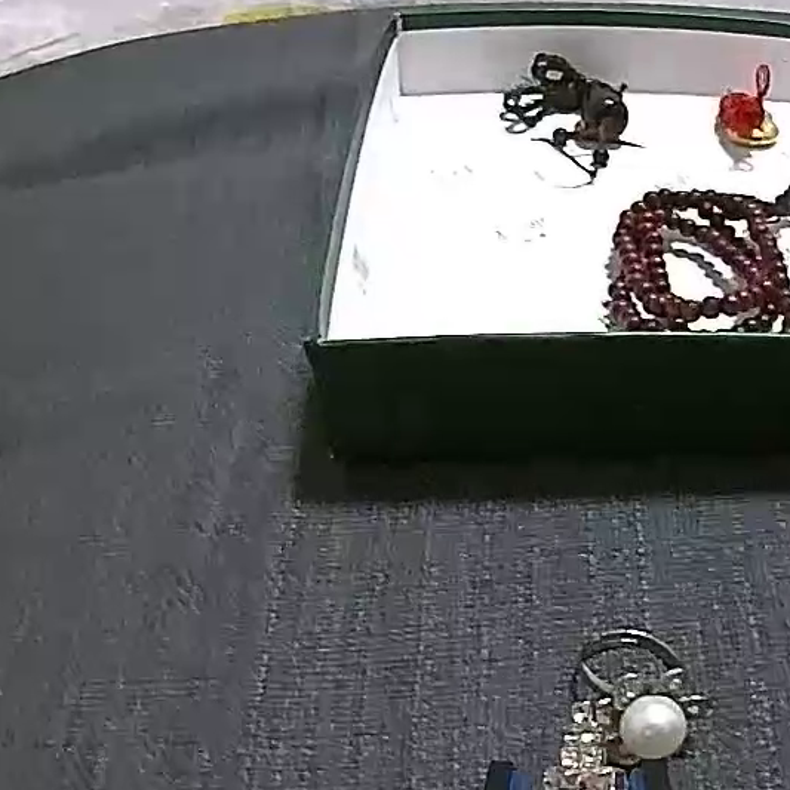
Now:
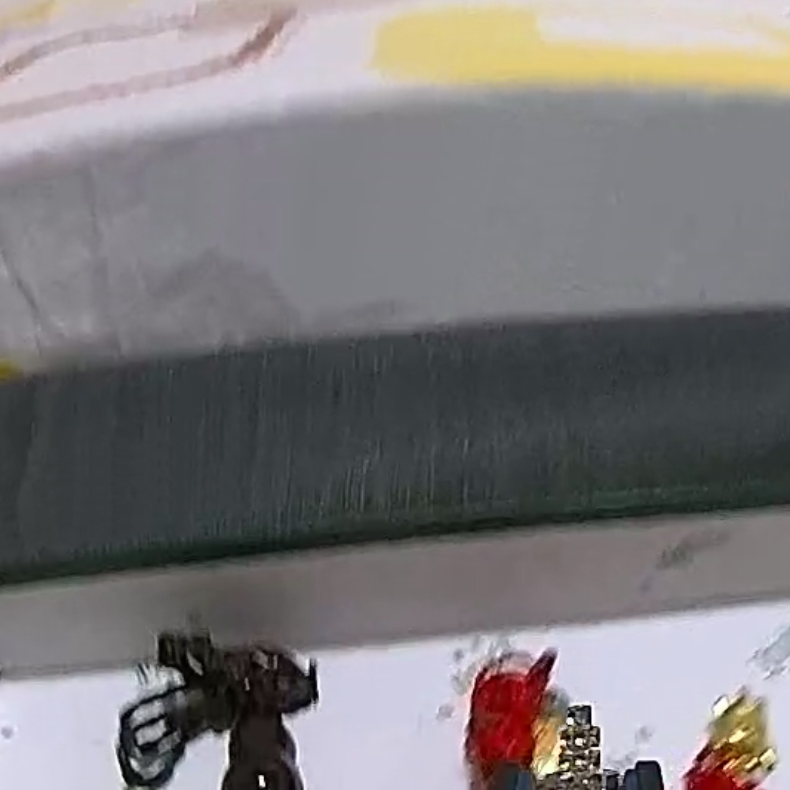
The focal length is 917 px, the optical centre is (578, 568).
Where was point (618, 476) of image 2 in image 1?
hidden
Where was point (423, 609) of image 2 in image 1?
[683, 75]
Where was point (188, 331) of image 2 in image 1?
out of view
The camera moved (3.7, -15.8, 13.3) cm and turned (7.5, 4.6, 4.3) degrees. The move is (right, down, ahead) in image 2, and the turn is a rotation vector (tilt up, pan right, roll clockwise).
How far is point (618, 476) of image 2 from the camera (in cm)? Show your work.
Match in image 1: hidden, so can't triangulate
Estimated depth ≈ 28.0 cm
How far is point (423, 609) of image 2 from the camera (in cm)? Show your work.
Match in image 1: (683, 75)
Lens distortion: too large to triangulate
Estimated depth ≈ 20.6 cm
